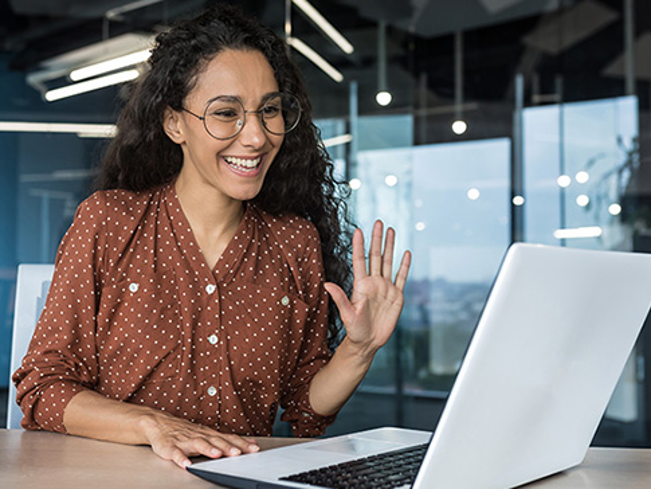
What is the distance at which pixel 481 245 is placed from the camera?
14.2 feet

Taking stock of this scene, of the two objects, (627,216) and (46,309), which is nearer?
(46,309)

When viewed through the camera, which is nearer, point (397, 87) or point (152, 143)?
point (152, 143)

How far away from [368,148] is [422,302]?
31.8 inches

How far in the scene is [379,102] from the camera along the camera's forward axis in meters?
4.36

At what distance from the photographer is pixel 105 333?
158 cm

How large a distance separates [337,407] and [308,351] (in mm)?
171

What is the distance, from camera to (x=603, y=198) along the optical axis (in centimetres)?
424

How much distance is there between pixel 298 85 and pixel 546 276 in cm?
114

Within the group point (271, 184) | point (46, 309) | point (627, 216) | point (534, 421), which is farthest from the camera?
point (627, 216)

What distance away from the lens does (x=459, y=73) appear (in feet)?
14.4

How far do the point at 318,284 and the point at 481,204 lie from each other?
104 inches

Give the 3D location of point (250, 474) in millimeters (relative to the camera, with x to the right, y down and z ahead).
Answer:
(-82, 251, 949)

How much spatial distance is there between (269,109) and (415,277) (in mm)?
2800

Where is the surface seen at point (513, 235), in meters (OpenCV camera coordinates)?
(0.89, -0.04, 4.28)

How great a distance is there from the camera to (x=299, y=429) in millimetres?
1698

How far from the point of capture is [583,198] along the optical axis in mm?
4257

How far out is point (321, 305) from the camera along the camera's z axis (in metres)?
1.80

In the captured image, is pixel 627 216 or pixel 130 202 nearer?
pixel 130 202

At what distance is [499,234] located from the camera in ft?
14.1

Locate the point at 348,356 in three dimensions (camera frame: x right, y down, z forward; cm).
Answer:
(4, 19, 152)

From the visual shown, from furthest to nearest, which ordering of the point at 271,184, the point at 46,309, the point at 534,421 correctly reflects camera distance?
1. the point at 271,184
2. the point at 46,309
3. the point at 534,421

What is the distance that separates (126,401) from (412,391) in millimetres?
2917
